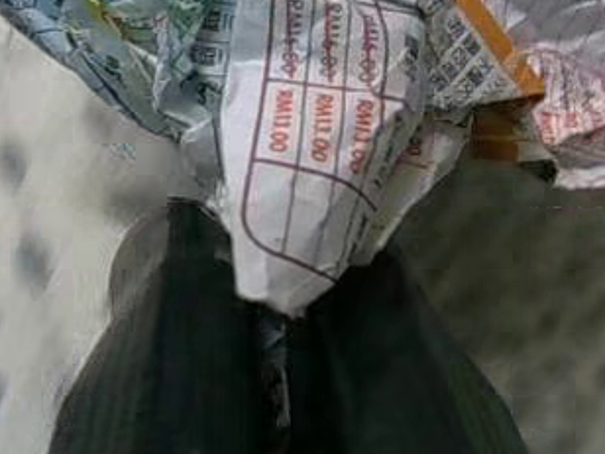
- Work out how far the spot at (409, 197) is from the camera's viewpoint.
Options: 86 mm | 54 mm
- 86 mm
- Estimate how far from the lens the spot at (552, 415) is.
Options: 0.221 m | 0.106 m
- 0.106 m
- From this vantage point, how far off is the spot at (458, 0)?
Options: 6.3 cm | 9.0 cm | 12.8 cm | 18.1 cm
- 9.0 cm
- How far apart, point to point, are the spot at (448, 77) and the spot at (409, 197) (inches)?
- 0.6 in.
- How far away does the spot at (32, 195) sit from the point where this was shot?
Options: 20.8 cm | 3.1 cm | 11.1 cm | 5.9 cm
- 11.1 cm
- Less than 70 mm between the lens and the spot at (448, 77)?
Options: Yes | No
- No
